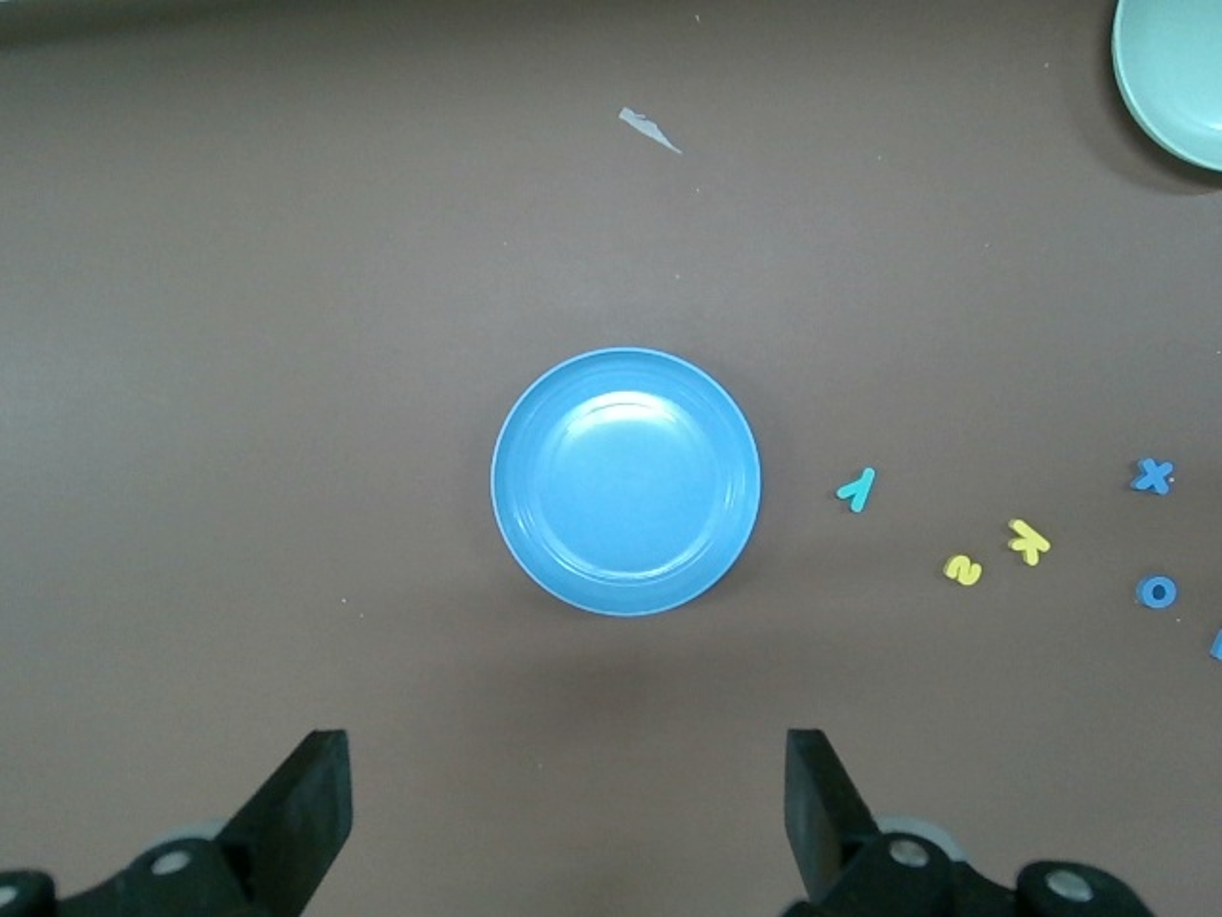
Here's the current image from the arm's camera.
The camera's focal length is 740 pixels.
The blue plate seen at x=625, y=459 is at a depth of 55.8 cm.
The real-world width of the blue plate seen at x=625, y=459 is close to 19.7 cm.
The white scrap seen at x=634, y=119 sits 55.0 cm from the camera.
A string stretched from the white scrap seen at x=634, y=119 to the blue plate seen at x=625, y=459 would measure 25.4 cm.
